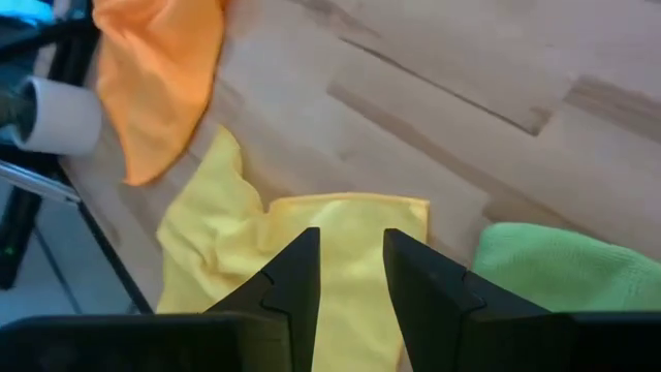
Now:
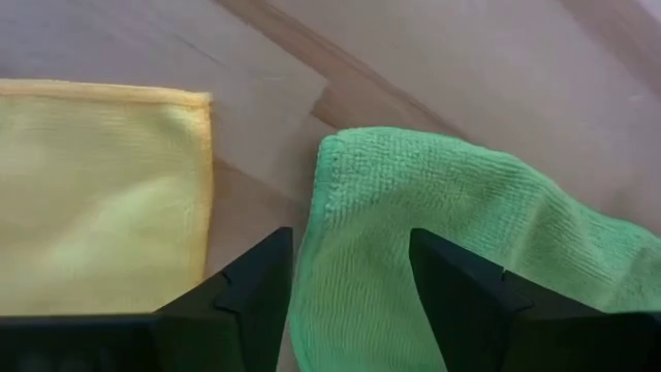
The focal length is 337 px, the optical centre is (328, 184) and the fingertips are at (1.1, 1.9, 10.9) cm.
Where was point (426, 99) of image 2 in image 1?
[557, 208]
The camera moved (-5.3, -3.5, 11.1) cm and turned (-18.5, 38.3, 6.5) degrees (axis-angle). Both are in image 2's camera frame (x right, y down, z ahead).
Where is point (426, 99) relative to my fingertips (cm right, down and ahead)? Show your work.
Same point in image 1: (557, 208)
Lens distortion: small
With the camera's turn undone = (557, 208) rotated by (18.5, -38.3, -6.5) degrees = (301, 88)
Parallax in x = 301 − 426 = -125 px
Pixels from centre = 301 − 328 = -27 px
Depth = (focal length × move right − pixels from centre × move ahead) / parallax = (337 × (-5.3) − (-27) × 11.1) / (-125) = (-1786.1 − (-299.7)) / (-125) = -1486.4 / (-125) = 11.9 cm
Right of the camera = (x − centre x) × depth / focal length = (426 − 328) × 11.9 / 337 = 3.5 cm
Down from the camera = (y − centre y) × depth / focal length = (99 − 184) × 11.9 / 337 = -3.0 cm
From the fingertips = (right, down, depth) − fingertips = (3.5, -3.0, 11.9) − (1.1, 1.9, 10.9) = (2.4, -4.9, 1.0) cm
Between the fingers? no
